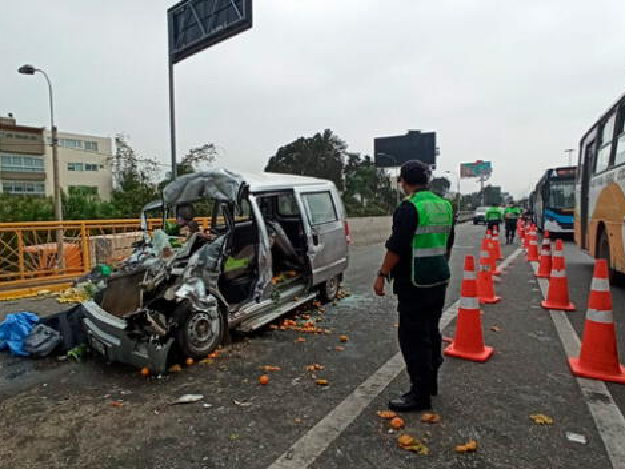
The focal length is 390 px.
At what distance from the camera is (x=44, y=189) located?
39.4 metres

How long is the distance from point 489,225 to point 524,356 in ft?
40.2

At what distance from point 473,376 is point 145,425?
2.69m

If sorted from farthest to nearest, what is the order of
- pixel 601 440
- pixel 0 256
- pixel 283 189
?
1. pixel 0 256
2. pixel 283 189
3. pixel 601 440

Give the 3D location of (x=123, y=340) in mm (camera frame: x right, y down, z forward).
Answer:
(-1706, 953, 3334)

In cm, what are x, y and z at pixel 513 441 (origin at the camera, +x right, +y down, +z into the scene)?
(123, 129, 256)

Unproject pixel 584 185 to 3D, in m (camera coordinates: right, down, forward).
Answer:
(6.05, -1.10, 9.46)

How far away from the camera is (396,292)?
2.98 metres

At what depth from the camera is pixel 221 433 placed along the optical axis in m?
2.54

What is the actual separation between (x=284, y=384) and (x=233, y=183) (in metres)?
2.24

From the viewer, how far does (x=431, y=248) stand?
2880 mm

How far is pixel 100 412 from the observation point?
2785 mm

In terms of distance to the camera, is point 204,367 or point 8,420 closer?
point 8,420

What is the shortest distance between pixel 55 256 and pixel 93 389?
5708 mm

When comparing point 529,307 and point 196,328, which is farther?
point 529,307

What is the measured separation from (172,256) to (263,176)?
1655 millimetres

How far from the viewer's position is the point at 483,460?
2.37 meters

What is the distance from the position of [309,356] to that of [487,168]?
67.7 m

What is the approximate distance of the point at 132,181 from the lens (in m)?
22.7

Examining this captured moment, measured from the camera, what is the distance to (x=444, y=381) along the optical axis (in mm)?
3391

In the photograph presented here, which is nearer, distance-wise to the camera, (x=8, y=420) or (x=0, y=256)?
(x=8, y=420)

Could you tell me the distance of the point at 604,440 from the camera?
8.51 ft

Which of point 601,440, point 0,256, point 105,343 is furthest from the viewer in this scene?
point 0,256
